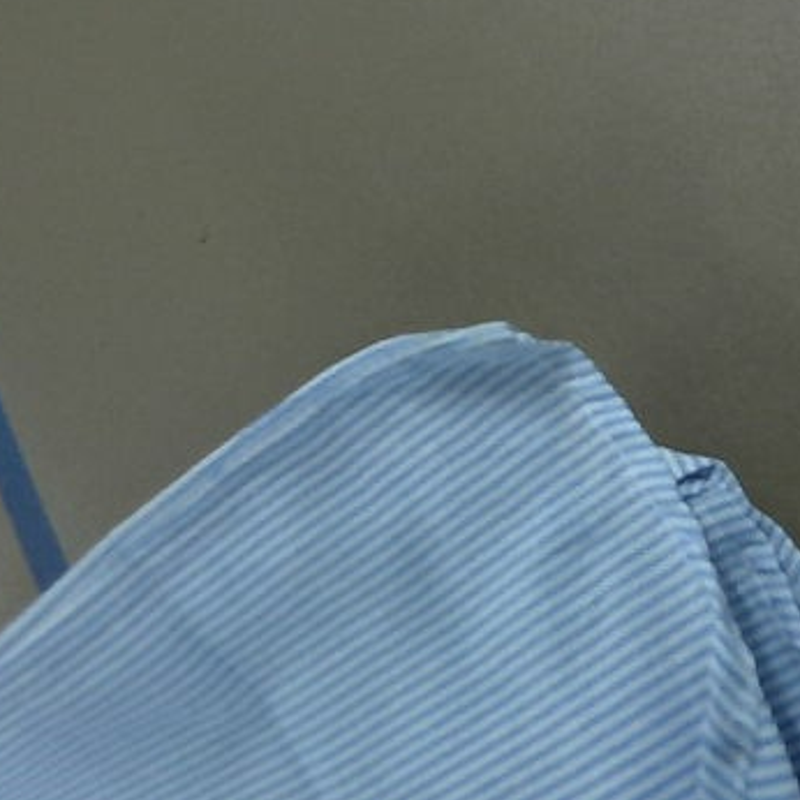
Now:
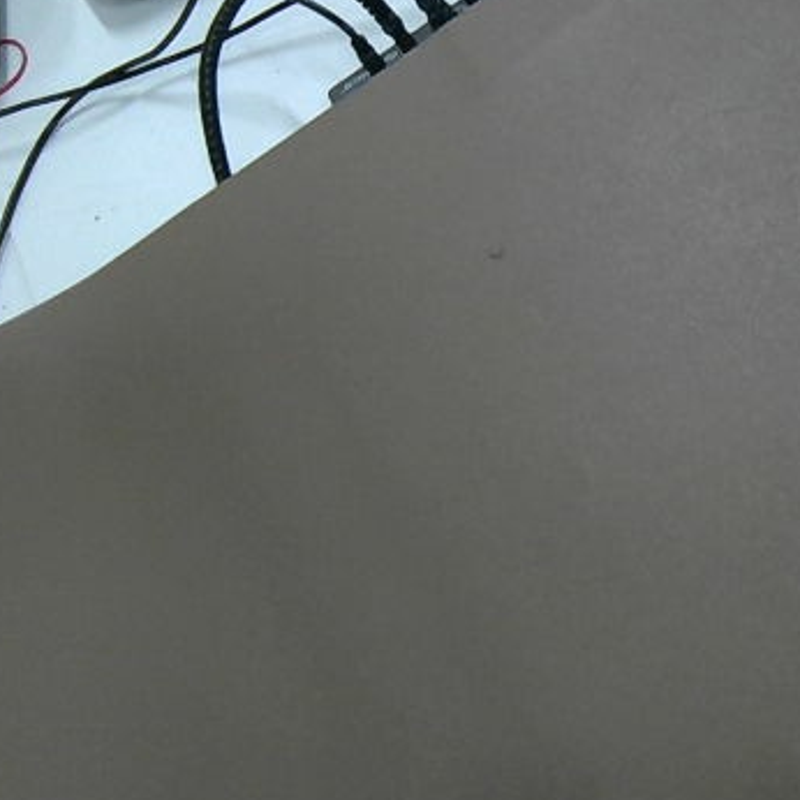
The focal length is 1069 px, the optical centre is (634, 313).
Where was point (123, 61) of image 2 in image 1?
out of view
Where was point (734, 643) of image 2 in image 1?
out of view
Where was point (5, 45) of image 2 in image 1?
out of view
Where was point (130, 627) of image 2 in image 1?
out of view
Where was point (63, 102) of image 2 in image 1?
out of view
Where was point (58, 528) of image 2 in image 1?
out of view
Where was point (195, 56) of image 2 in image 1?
out of view
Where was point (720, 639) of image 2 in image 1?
out of view
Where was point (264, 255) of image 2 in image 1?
out of view
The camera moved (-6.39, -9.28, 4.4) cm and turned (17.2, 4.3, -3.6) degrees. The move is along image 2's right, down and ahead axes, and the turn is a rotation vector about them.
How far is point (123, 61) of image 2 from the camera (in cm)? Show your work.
In image 1: out of view, so can't triangulate
Estimated depth ≈ 51.6 cm
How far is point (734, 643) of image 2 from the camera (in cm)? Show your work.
In image 1: out of view, so can't triangulate
Estimated depth ≈ 20.9 cm
